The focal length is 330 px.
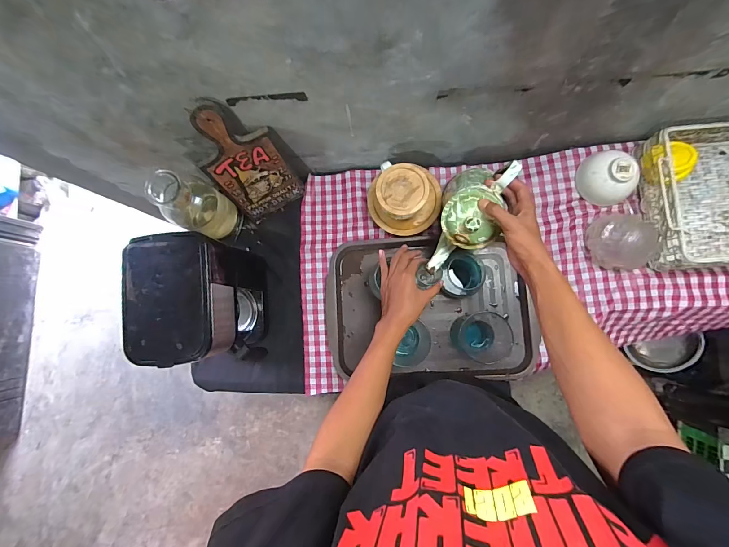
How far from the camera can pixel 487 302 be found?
0.710 m

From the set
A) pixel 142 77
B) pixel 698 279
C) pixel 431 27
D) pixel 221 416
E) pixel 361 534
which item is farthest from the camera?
pixel 221 416

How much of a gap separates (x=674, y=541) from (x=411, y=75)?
21.62 inches

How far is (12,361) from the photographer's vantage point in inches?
57.59

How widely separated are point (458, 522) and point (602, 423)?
19.8 centimetres

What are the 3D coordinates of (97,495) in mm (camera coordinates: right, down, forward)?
(-1131, 939, 1408)

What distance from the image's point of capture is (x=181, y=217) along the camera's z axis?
2.242 ft

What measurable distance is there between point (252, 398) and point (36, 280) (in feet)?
4.017

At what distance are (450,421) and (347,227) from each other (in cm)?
48.0

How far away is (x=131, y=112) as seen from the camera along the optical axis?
550 mm

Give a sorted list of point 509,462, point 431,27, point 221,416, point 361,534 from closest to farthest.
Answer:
point 361,534 < point 509,462 < point 431,27 < point 221,416

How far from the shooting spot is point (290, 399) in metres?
1.431

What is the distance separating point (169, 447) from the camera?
145.3 cm

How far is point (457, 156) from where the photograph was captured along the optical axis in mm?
738

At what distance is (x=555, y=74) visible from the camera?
48.7 centimetres

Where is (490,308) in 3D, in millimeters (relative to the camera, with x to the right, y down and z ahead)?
(269, 75, 710)

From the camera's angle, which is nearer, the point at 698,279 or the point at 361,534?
the point at 361,534

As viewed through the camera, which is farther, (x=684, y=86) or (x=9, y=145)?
(x=9, y=145)

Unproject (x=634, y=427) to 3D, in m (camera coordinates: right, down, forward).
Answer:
(0.253, 0.144, 0.311)

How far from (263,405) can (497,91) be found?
1.400 metres

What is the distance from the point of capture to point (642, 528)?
0.828 ft

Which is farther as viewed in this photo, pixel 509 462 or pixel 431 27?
pixel 431 27

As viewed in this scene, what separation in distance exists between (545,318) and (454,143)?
41.7 centimetres
